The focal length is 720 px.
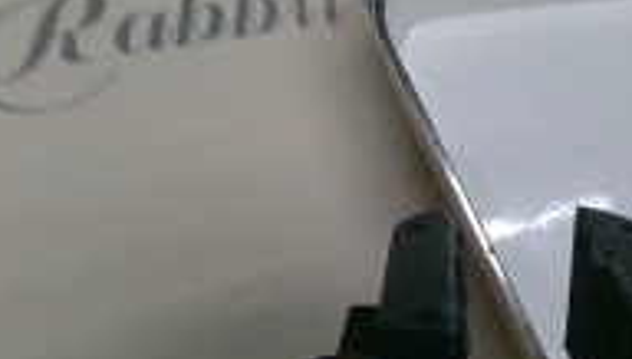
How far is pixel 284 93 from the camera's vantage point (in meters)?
0.18

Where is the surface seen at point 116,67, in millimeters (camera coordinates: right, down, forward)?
(-44, -25, 175)

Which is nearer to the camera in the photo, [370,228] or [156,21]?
[370,228]

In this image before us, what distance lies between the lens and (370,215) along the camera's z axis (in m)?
0.16

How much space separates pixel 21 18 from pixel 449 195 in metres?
0.10

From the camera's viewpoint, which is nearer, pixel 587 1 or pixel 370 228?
pixel 370 228

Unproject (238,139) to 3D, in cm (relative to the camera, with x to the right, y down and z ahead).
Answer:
(-1.6, -0.9, 16.8)

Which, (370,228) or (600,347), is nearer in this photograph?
(600,347)

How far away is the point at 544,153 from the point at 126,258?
10.2 cm

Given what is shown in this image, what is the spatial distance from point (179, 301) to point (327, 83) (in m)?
0.07

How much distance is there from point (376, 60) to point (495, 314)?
74 millimetres

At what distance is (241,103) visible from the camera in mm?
174

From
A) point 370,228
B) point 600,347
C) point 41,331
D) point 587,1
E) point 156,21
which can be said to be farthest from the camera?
point 587,1

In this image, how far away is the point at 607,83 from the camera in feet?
0.64

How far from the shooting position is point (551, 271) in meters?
0.16

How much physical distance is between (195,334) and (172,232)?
0.075 feet

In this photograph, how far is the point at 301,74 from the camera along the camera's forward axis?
7.15 inches

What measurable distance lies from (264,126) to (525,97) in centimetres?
7.0

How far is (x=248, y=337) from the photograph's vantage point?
142mm

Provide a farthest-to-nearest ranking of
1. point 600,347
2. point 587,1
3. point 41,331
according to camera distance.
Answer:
point 587,1 > point 41,331 > point 600,347

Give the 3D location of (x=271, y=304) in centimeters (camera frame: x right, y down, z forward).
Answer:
(-0.8, 2.5, 14.7)

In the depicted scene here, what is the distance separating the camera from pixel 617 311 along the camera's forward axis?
0.08 m

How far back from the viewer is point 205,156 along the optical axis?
0.17m
